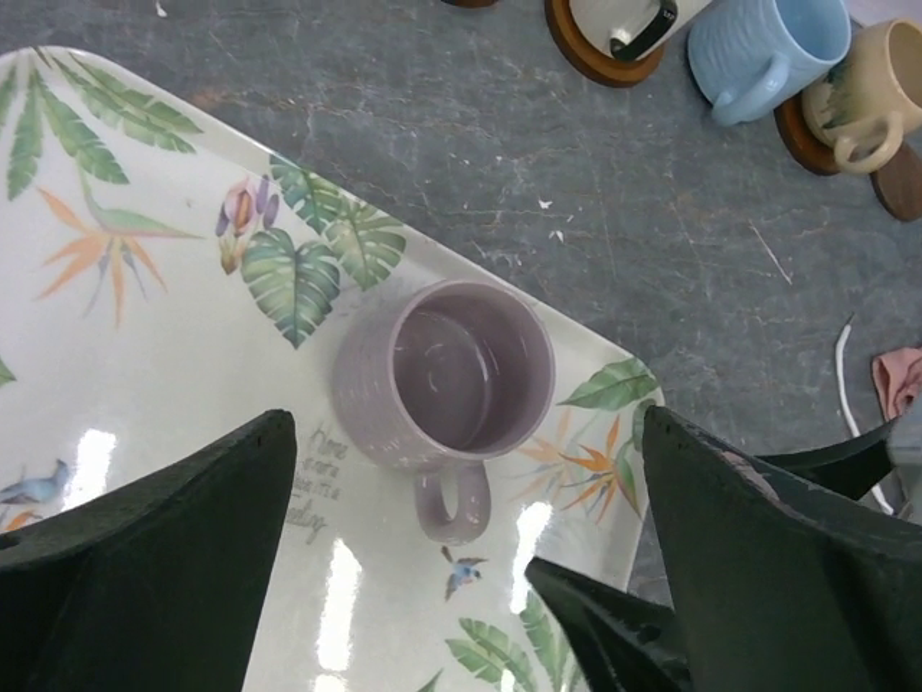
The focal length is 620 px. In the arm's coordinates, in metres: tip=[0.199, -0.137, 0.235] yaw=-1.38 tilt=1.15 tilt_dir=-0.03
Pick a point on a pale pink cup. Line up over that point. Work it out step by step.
Pale pink cup: pixel (444, 375)
Spot straight below the gripper: (298, 459)
Gap right in the image ≈ 0.081 m
Gap up in the image ≈ 0.052 m
Image right, in the arm's axes = (cos(yaw), sin(yaw)) = (cos(-1.38), sin(-1.38)) = (0.190, -0.982)
Image up, in the arm's axes = (-sin(yaw), cos(yaw)) = (0.982, 0.190)
Move = gap right · image right + gap up · image up = 0.081 · (0.190, -0.982) + 0.052 · (0.982, 0.190) = (0.066, -0.070) m
New position = tip + move = (0.199, -0.137) + (0.066, -0.070) = (0.265, -0.207) m
Distance to move = √(0.066² + (-0.070)²) = 0.096 m
Lined up before the move (within 0.02 m)? 0.096 ≥ 0.02, so no
